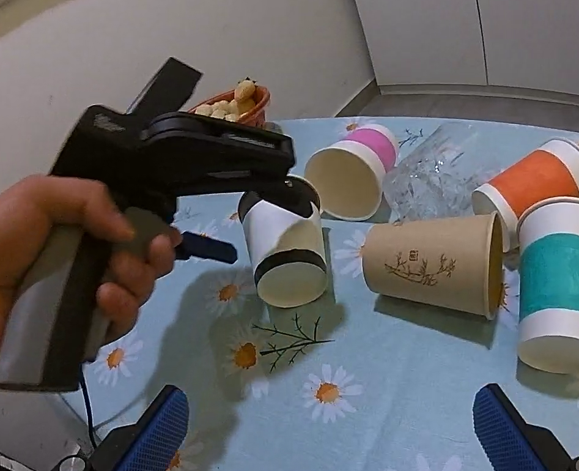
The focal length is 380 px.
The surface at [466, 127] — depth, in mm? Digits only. 286
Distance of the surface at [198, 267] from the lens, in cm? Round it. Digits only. 39
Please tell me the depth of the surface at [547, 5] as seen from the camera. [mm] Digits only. 955
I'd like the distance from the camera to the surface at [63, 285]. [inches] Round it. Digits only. 6
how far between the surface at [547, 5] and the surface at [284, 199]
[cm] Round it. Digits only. 145
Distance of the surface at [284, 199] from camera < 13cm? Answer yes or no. No.
